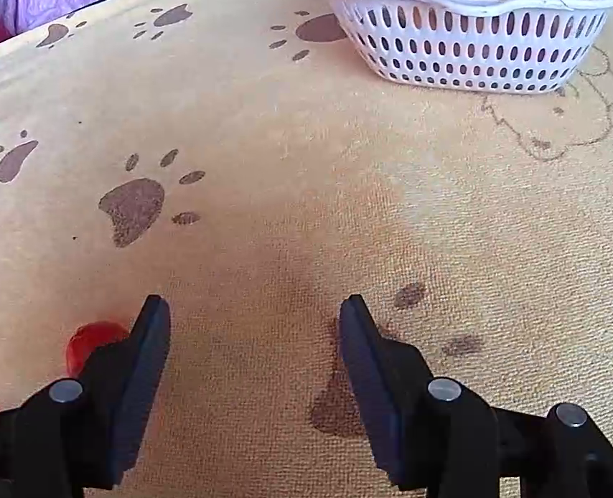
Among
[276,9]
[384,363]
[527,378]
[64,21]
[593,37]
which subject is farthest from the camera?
[64,21]

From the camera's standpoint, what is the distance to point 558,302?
0.482ft

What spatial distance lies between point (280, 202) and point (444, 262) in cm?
7.9

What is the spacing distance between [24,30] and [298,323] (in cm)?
140.1

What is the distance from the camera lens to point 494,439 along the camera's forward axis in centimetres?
7.0

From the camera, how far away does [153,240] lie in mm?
203

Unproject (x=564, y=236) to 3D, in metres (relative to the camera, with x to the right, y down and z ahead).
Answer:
(0.107, -0.002, 0.161)

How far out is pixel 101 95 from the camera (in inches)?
11.74

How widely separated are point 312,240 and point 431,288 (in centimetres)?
5.4

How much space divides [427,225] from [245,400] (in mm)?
99

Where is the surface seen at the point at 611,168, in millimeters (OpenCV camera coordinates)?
(148, -32, 173)

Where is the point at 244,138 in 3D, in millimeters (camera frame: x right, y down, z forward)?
(-33, -60, 233)

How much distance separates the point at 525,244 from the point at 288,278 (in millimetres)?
98

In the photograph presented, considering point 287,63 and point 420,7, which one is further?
point 287,63

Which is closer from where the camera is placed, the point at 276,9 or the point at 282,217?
the point at 282,217

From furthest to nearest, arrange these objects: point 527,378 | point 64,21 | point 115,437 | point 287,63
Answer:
point 64,21 > point 287,63 > point 527,378 > point 115,437

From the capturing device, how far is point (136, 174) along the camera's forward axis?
235 millimetres

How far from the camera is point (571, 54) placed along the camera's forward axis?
0.544 feet

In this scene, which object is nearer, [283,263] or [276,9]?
[283,263]

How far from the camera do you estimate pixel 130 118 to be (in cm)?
27.0

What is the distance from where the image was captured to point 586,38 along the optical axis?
0.512 ft

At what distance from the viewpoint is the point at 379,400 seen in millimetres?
88

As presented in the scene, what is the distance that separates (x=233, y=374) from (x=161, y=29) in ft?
1.05
